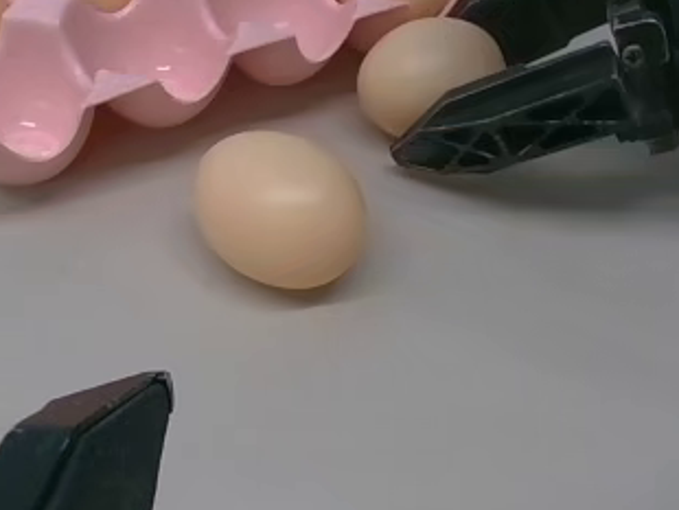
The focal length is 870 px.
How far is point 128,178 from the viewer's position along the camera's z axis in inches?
10.41

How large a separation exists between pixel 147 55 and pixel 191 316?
9.4 cm

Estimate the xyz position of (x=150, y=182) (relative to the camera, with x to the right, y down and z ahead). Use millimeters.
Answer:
(-56, -21, 264)

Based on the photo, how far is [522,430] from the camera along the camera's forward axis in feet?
0.674

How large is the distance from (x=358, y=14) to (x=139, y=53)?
7.3cm

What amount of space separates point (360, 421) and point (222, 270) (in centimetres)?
6.2

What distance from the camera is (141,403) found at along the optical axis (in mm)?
90

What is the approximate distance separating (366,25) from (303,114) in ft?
0.125

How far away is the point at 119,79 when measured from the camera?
0.255m

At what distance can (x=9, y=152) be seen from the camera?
23.7cm

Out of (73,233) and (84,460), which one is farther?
(73,233)

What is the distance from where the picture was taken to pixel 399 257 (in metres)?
0.247

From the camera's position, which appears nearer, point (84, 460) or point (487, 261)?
point (84, 460)

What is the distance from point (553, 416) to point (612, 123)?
3.24 inches

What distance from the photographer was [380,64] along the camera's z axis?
28.0cm

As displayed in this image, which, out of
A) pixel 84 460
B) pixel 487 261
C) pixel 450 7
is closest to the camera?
pixel 84 460

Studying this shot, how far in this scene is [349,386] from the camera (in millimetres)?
212

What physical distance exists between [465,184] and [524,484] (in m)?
0.112

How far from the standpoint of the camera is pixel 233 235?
22.7 centimetres

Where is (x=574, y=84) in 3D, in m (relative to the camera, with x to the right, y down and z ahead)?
(0.063, -0.045, 0.234)

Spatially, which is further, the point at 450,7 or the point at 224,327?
the point at 450,7

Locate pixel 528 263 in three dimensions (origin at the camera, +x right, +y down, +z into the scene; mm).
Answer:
(55, 3, 250)

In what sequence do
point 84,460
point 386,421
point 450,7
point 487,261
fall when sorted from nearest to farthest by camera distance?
point 84,460
point 386,421
point 487,261
point 450,7
